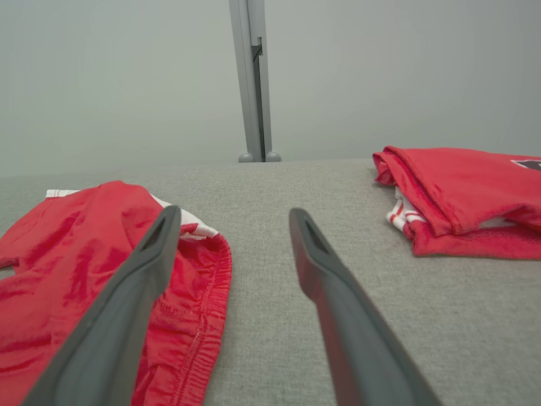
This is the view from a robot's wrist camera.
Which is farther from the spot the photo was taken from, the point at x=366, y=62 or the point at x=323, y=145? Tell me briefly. That's the point at x=323, y=145.
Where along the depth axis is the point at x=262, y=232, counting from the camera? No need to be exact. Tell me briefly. 27 centimeters, roughly.
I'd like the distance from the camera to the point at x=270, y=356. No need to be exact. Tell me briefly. It's roughly 17 centimeters from the lens.
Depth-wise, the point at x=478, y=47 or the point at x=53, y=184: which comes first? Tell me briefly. It's the point at x=53, y=184.
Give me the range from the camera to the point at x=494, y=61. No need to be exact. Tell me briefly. Around 56 centimeters.
